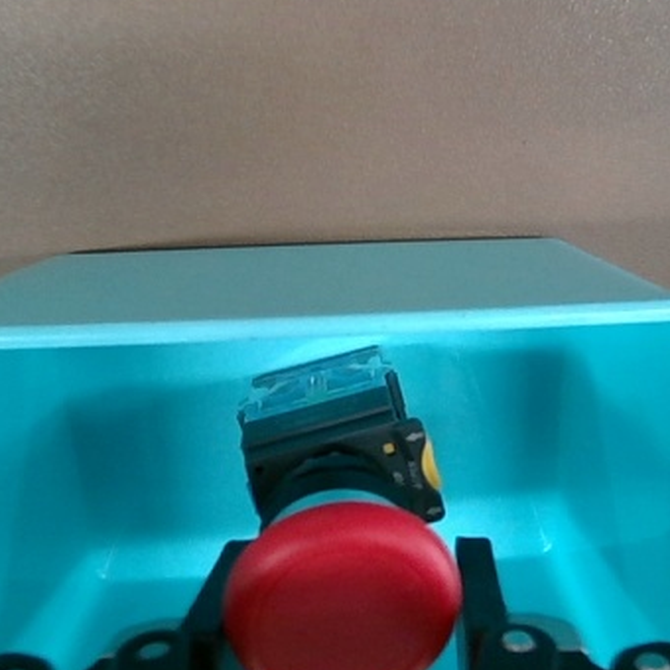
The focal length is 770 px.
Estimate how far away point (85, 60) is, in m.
0.166
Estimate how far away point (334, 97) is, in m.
0.172
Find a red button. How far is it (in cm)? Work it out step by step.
Location: (343, 600)
Edge pixels: (225, 603), (460, 603)
Size in the image = 460 - 225 = 235 px
True size ≈ 3.8 cm
Depth = focal length · true size / size in the image = 770 · 3.8 / 235 = 12.5 cm
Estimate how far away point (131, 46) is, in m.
0.166
